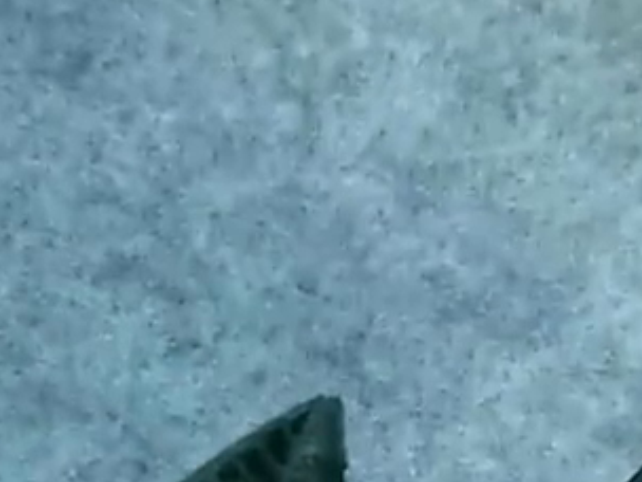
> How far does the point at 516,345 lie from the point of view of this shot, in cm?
15.4 cm
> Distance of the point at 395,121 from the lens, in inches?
6.4 in
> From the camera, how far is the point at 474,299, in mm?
156 mm
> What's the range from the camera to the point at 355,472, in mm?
152 mm
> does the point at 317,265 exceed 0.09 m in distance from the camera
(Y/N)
Y
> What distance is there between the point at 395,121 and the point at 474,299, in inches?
1.3 in
